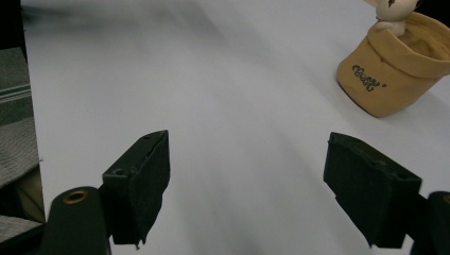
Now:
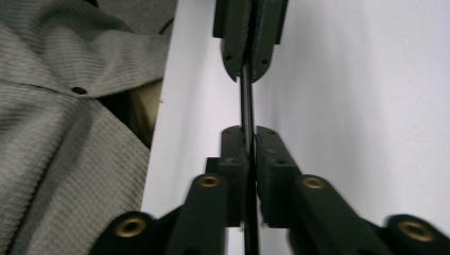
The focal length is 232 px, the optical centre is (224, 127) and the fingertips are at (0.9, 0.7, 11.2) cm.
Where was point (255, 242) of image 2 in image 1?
[146, 183]
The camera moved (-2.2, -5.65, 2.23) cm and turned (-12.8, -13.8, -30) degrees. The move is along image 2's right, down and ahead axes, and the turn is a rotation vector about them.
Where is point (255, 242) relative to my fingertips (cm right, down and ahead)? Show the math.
In image 1: (146, 183)
Lens distortion: small
Corrected for the turn = (146, 183) rotated by (12.8, 13.8, 30) degrees = (200, 101)
Shift in y = 101 - 242 = -141 px
Pixels from centre = 101 - 127 = -26 px
Depth = (focal length * move down - pixels from centre * move ahead) / shift = (232 * (-5.65) - (-26) * 2.23) / (-141) = (-1310.8 - (-57.98)) / (-141) = -1252.82 / (-141) = 8.9 cm
Right of the camera = (x - centre x) * depth / focal length = (255 - 224) * 8.9 / 232 = 1.2 cm
Down from the camera = (y - centre y) * depth / focal length = (242 - 127) * 8.9 / 232 = 4.4 cm
Offset = (right, down, depth) - fingertips = (1.2, 4.4, 8.9) - (0.9, 0.7, 11.2) = (0.3, 3.7, -2.3) cm
Between the fingers? no
